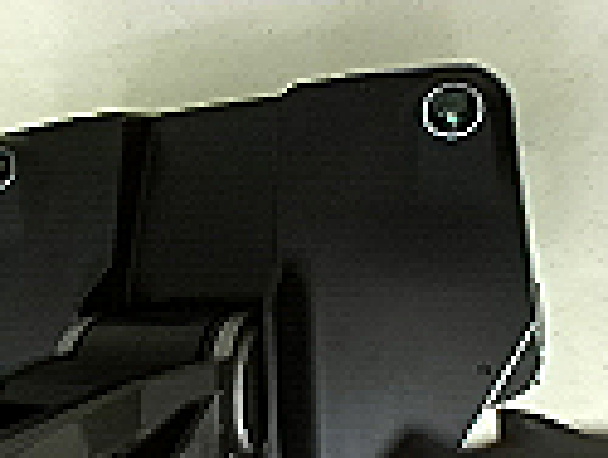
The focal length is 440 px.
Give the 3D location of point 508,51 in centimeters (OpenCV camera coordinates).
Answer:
(31.5, -27.6, 68.9)

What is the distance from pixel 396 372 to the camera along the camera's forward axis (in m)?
0.388

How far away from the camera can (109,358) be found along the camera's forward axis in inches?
13.47

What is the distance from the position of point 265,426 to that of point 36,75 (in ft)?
2.887

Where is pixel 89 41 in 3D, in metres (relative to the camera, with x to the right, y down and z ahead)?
(-0.428, -0.375, 0.864)

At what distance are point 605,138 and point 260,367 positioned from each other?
581mm

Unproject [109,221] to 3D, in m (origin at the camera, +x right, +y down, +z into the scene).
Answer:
(-0.217, -0.008, 0.484)

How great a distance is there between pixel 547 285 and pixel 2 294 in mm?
704

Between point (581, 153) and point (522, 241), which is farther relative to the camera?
point (581, 153)

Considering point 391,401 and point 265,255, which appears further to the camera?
point 265,255

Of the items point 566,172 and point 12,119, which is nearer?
point 566,172

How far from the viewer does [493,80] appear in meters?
0.418

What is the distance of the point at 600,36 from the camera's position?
66.2 cm

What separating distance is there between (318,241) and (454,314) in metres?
0.137

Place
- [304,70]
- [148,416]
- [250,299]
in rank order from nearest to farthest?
[148,416], [250,299], [304,70]

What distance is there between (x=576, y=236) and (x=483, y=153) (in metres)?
0.308

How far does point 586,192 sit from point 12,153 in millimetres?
757

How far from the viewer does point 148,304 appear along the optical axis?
18.05 inches

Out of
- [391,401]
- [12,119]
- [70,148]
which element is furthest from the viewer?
[12,119]

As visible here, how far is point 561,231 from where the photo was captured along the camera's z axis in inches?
24.58

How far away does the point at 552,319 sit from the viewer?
0.616 meters

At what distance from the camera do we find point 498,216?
0.400 meters

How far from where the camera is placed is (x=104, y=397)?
0.230 meters
